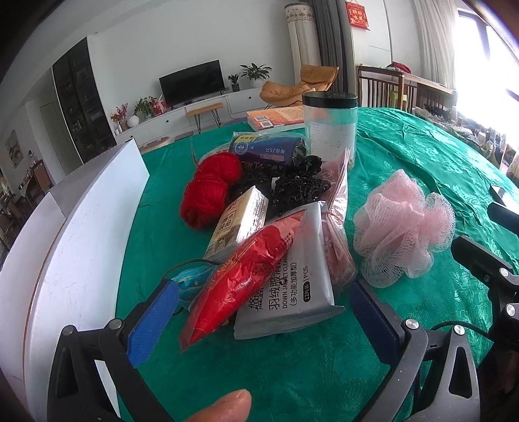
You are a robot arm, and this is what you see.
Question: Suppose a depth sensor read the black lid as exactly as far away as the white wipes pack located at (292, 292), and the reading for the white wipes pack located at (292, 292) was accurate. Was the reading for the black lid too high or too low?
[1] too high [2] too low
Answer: 2

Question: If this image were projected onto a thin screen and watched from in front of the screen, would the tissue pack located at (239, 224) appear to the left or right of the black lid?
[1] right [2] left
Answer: 2

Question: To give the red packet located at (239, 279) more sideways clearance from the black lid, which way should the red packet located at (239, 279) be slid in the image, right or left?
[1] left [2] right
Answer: 1

